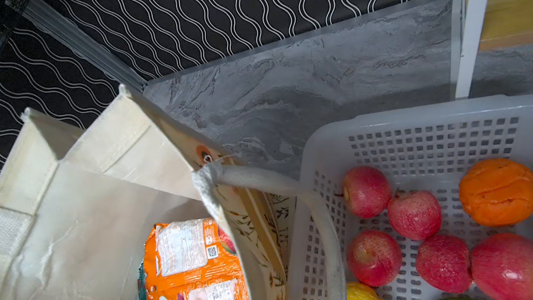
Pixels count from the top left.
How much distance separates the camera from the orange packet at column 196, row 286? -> 12.0 inches.
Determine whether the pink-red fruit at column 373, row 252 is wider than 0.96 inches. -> Yes.
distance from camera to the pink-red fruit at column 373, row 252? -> 12.2 inches.
